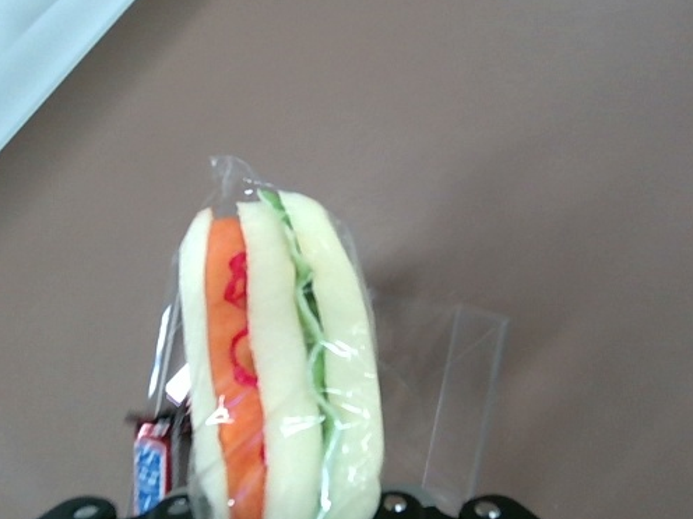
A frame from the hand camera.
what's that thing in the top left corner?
I can't tell for sure, just a pale bluish-white surface with a straight diagonal edge.
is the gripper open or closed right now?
Can't tell, only some black parts with round metal screws or bolts show along the bottom edge.
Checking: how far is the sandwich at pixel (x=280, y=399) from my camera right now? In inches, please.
About 4.5 in
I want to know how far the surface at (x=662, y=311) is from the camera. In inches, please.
About 17.1 in
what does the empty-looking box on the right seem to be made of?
It looks like clear, see-through plastic.
